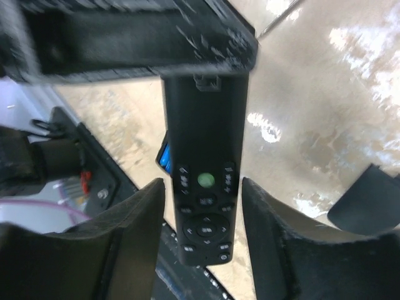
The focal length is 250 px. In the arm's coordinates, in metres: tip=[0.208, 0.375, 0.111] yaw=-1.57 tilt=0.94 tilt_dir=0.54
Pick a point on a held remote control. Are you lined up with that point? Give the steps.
Held remote control: at (203, 137)
Going straight down, the gripper lands at: (202, 183)
Error right in the picture ≈ 0.012 m
Error up in the picture ≈ 0.028 m
Picture right, in the arm's axes = (cos(yaw), sin(yaw)) = (cos(-1.57), sin(-1.57)) = (0.001, -1.000)
Picture up, in the arm's axes = (-sin(yaw), cos(yaw)) = (1.000, 0.001)
Move = error right × picture right + error up × picture up = 0.012 × (0.001, -1.000) + 0.028 × (1.000, 0.001) = (0.028, -0.012) m
New position = tip + move = (0.208, 0.375) + (0.028, -0.012) = (0.236, 0.363) m
Length of the move = √(0.028² + (-0.012)²) = 0.030 m
Lined up (within 0.02 m)? 0.030 ≥ 0.02, so no
